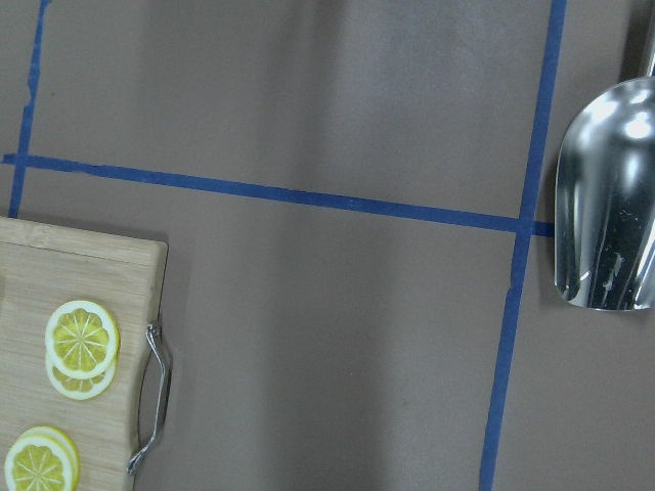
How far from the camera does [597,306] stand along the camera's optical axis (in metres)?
0.313

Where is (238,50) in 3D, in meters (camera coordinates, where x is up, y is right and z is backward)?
(0.149, -0.069, -0.365)

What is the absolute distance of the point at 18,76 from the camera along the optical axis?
1.290ft

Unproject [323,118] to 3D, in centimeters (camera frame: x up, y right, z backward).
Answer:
(9.4, -0.4, -35.4)

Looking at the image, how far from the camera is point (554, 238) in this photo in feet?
1.078

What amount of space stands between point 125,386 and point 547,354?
0.308m

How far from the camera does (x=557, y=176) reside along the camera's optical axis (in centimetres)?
31.0

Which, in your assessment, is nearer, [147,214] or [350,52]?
[350,52]

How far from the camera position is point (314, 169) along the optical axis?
1.163 ft

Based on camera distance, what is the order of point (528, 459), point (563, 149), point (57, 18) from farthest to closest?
point (57, 18)
point (528, 459)
point (563, 149)

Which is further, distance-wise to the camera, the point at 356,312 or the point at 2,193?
the point at 2,193

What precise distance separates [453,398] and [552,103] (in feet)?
0.717

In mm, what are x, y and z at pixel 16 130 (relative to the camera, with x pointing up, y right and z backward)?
(95, -260, -393)

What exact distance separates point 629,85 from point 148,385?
0.390 meters

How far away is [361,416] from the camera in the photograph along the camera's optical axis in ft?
1.139

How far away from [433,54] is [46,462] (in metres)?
0.420

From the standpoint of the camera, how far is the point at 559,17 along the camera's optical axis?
33.0 cm

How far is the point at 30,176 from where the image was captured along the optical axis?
0.390 meters

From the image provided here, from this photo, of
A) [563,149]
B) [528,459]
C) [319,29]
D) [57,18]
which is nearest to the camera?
[563,149]

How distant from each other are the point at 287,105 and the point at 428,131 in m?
0.107

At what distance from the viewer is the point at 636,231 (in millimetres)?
298

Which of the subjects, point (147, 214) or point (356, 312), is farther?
point (147, 214)

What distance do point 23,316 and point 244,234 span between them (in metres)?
0.185
